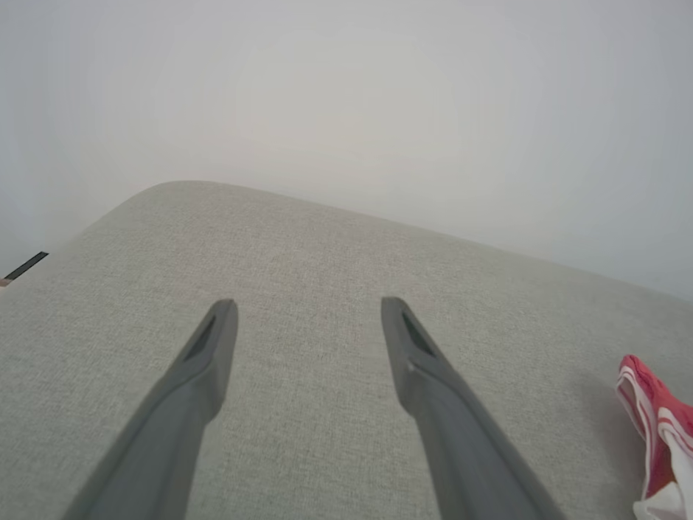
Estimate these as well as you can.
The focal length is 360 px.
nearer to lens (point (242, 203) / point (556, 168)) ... point (242, 203)
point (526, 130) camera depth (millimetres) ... 579
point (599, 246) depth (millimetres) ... 690
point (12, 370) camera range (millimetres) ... 211
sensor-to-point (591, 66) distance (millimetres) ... 521
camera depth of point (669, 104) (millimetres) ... 548
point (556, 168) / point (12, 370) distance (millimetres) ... 718
